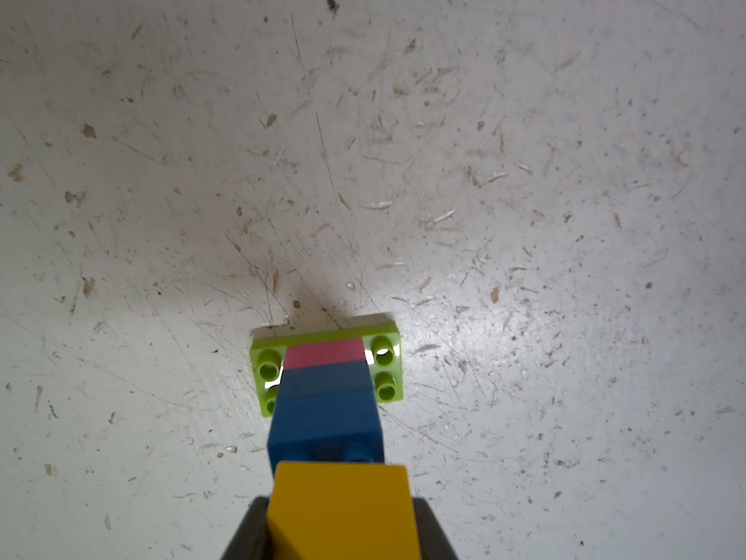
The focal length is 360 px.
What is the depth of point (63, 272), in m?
0.145
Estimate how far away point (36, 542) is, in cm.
19.0
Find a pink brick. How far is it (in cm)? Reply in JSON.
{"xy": [324, 353], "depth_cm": 14.1}
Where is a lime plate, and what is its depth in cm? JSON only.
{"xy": [385, 348], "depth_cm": 15.2}
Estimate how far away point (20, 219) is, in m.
0.138
